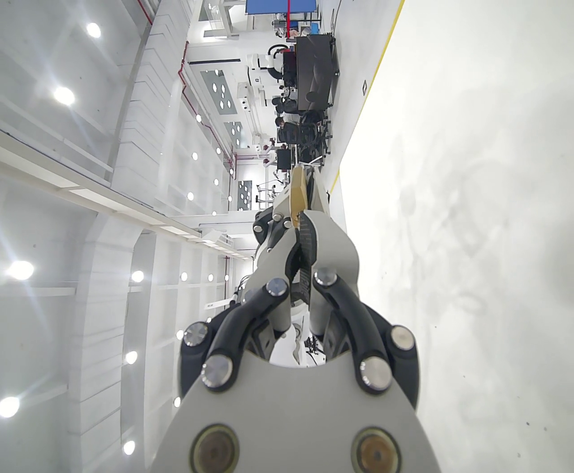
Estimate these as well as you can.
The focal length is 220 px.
From point (162, 36), how far is point (371, 316) (centimeters)? Roughly is fine.
Answer: Roughly 553 centimetres.
Report the point-to-point distance between point (486, 285) and point (440, 32). In centimeters, please. Roughly is fine.
Answer: Roughly 27 centimetres.
Let me know the depth of point (480, 168). In centimeters, please. Roughly is fine.
Answer: Roughly 18 centimetres.
what is distance of point (371, 316) to the camera
In centimeters, please. Roughly is fine.
Answer: Roughly 8 centimetres.
depth of point (486, 285)
In centimeters, please. Roughly is fine.
Answer: Roughly 18 centimetres.
Which is the more distant of point (162, 36) and point (440, 32)?
Answer: Point (162, 36).
